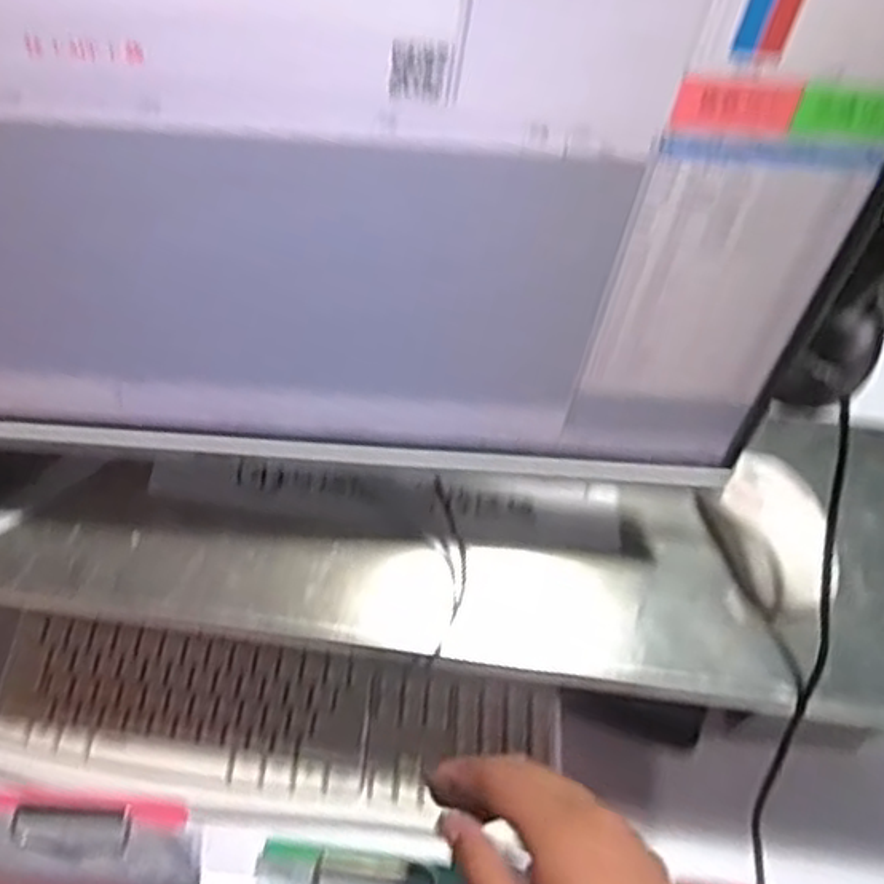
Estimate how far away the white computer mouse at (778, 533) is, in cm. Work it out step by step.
Edge pixels: (748, 450), (816, 611)
Real size ≈ 10.5 cm
Apparent size = √((816 - 748)² + (611 - 450)²) = 175 px
Focal length ≈ 940 px
Distance from the camera = focal length × real size / apparent size = 940 × 10.5 / 175 = 56.4 cm
